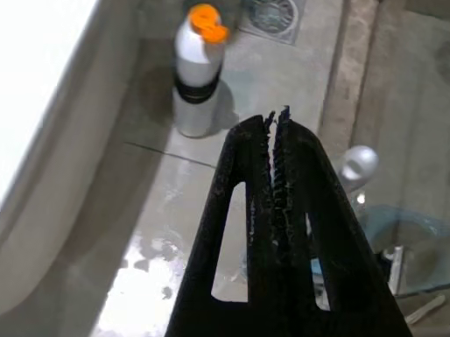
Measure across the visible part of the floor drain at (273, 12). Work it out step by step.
Real span ≈ 9.5 cm
Edge pixels: (244, 4), (299, 19)
Apparent span = √((299 - 244)² + (19 - 4)²) = 57 px
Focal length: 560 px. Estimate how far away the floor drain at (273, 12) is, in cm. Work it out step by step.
Distance from the camera = focal length × real span / apparent span = 560 × 9.5 / 57 = 93.3 cm
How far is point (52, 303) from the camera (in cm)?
77.2
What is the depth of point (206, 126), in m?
0.82
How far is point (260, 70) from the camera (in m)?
0.90
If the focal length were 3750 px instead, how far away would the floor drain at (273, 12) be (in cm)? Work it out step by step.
Distance from the camera = focal length × real span / apparent span = 3750 × 9.5 / 57 = 625.0 cm
